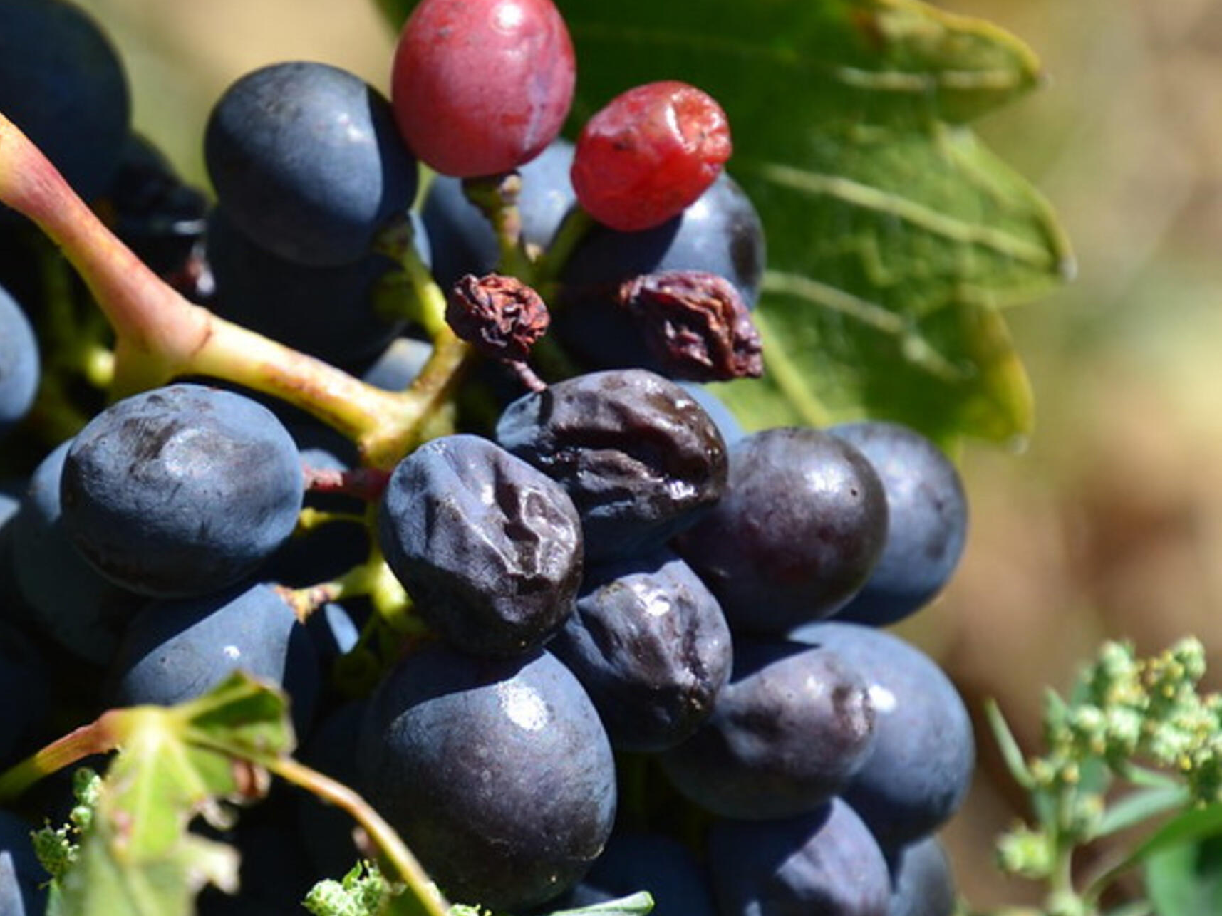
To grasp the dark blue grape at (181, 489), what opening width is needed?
That'd be about 1.5 centimetres.

